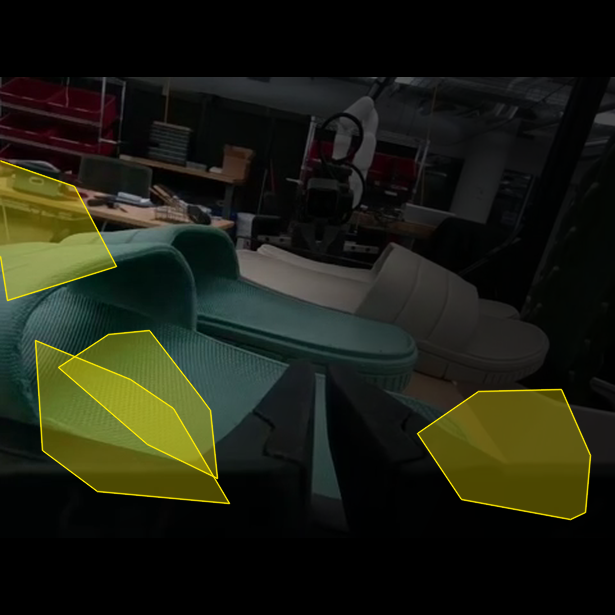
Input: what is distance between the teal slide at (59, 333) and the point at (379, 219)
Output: 2.33 metres
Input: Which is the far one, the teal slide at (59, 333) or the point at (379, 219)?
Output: the point at (379, 219)
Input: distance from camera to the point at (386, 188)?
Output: 3.59 metres
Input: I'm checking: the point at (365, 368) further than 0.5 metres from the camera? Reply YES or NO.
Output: NO
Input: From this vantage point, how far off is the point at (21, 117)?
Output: 4.04 metres
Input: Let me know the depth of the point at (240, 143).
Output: 4.38 metres
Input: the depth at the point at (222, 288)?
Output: 0.28 metres
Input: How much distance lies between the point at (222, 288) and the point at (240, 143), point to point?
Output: 4.50 metres
